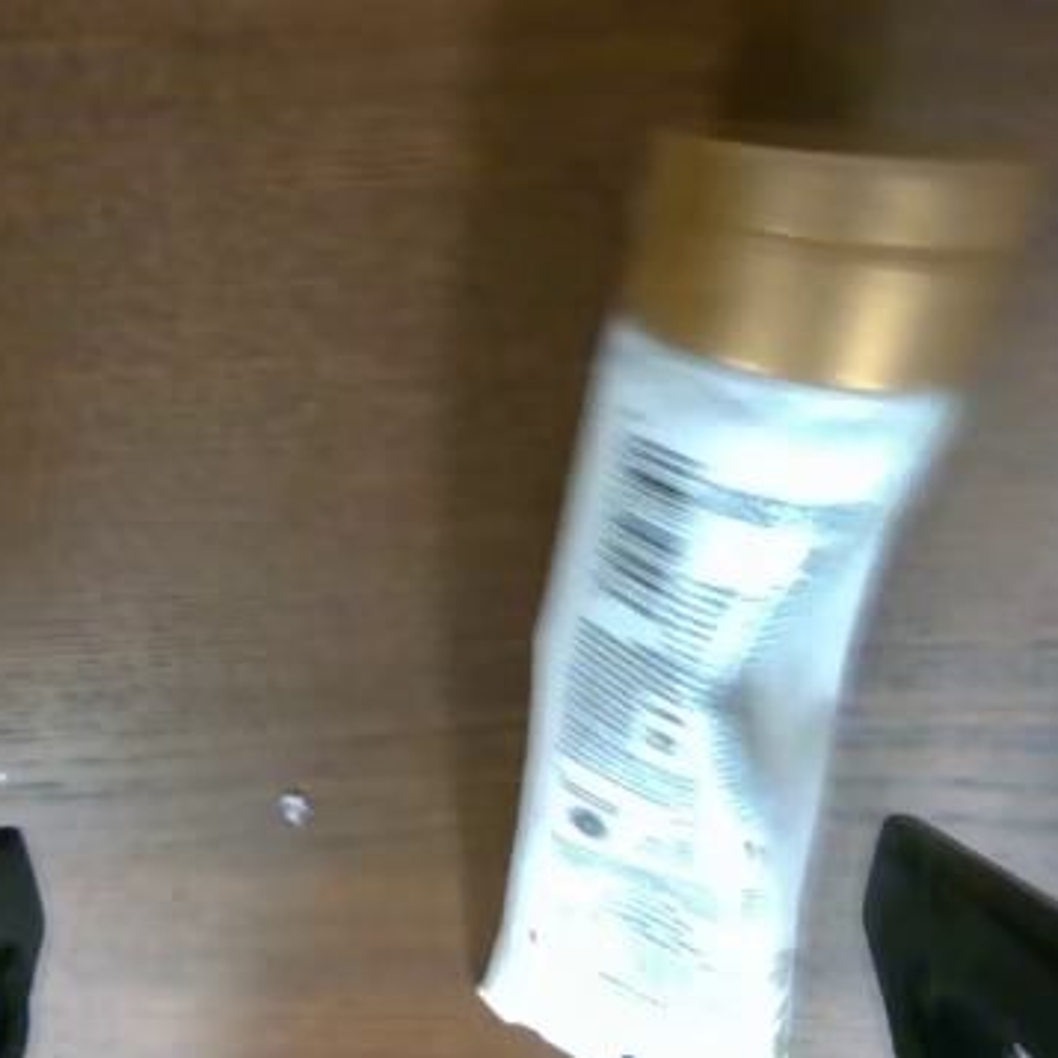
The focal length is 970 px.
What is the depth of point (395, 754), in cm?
20.7
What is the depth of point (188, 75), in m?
0.15
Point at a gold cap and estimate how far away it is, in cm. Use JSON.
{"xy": [822, 256], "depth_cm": 11.8}
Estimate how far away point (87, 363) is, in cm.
17.0
